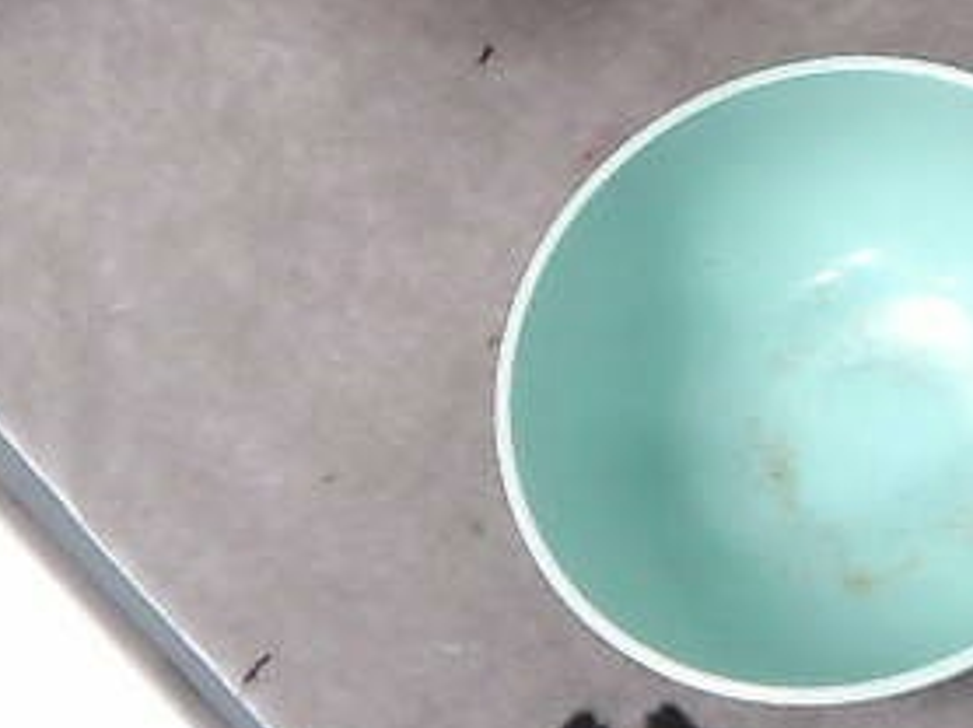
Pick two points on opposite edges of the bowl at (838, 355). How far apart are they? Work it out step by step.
Real size ≈ 12.2 cm
Opposite edges: (834, 61), (834, 701)
Size in the image = 701 - 61 = 640 px
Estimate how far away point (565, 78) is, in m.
0.38
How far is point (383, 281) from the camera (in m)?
0.38
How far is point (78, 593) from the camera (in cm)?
38.5
